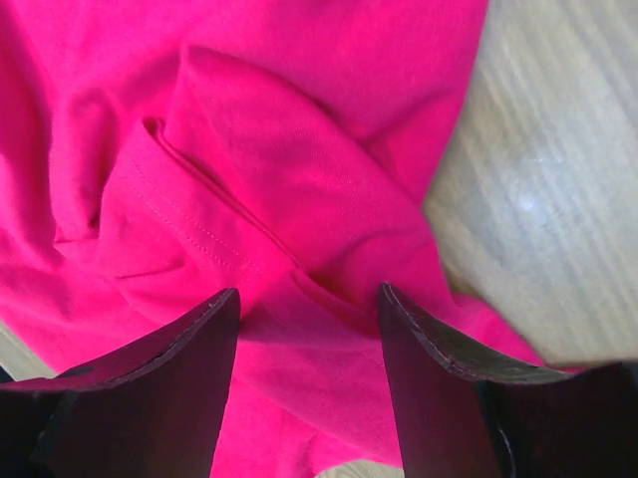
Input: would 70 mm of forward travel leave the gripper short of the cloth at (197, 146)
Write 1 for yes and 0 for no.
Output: 0
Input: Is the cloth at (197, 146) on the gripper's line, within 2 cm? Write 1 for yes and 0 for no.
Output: 0
